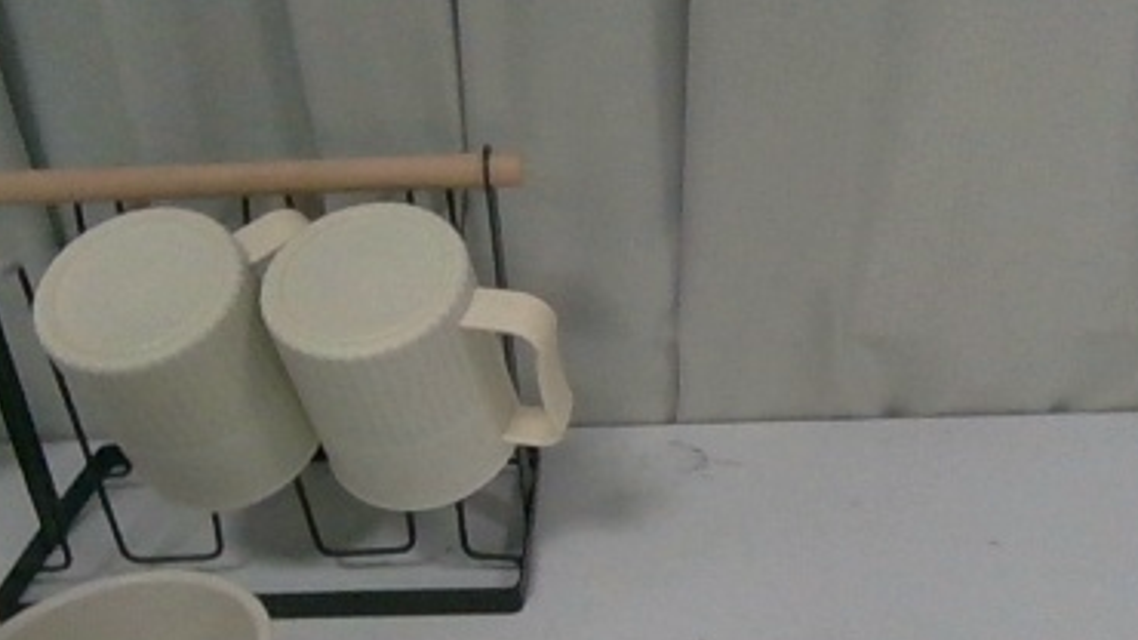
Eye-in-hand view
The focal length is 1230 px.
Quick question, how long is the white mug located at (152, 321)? Maybe 120 millimeters.
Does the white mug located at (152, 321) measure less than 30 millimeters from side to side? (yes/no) no
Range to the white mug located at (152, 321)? Somewhere near 426 millimeters.
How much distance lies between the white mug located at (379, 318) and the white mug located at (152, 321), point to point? The distance is about 80 millimeters.
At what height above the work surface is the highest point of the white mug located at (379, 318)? Its top is 172 millimeters up.
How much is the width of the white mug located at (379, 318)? Close to 86 millimeters.
